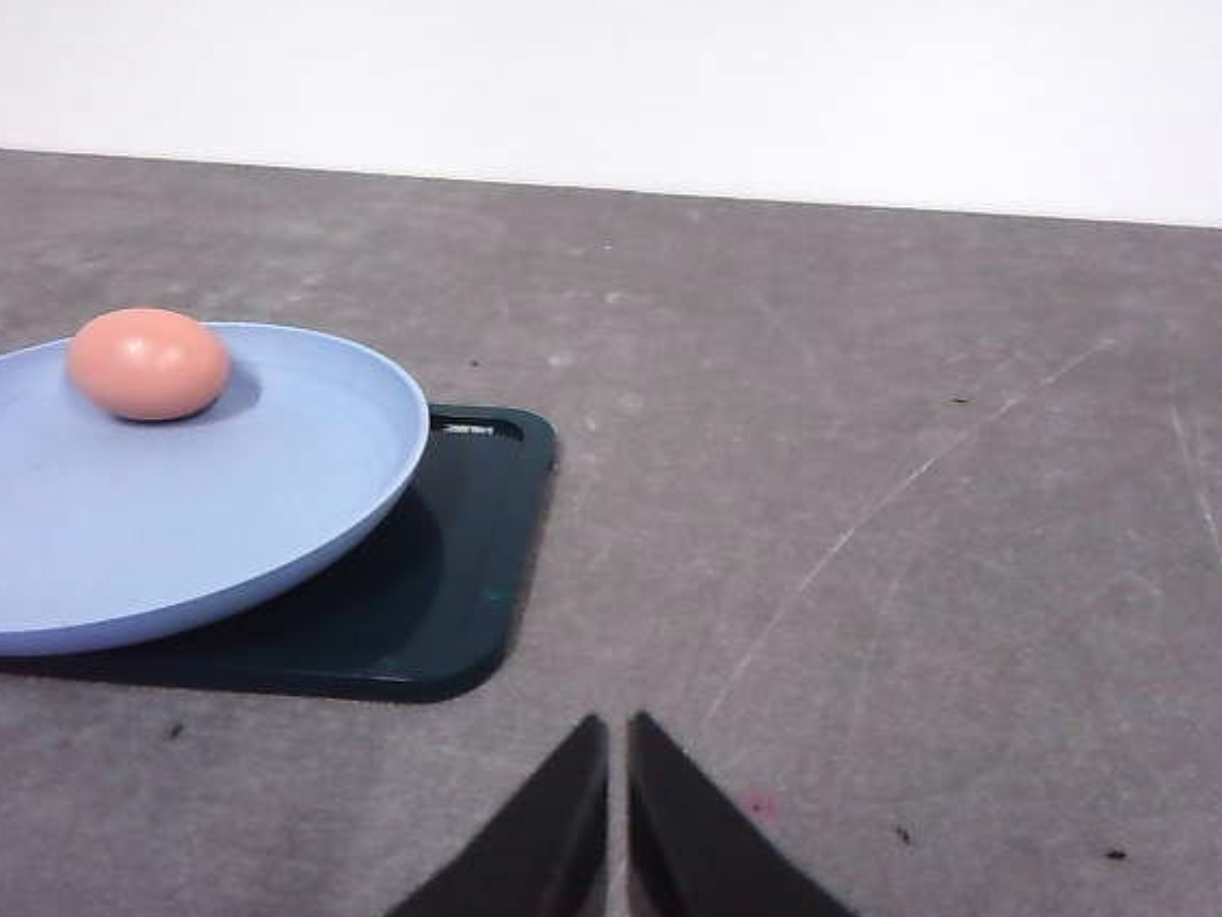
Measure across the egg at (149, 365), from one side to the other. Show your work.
Physical span ≈ 4.4 cm
Opposite edges: (149, 308), (149, 420)
Span in pixels = 420 − 308 = 112 px
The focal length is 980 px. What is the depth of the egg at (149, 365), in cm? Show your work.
Distance from the camera = focal length × physical span ÷ span in pixels = 980 × 4.4 ÷ 112 = 38.5 cm
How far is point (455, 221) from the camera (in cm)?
63.9
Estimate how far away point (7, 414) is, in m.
0.376
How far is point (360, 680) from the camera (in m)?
0.281
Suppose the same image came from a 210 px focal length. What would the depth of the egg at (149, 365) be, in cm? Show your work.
Distance from the camera = focal length × physical span ÷ span in pixels = 210 × 4.4 ÷ 112 = 8.3 cm
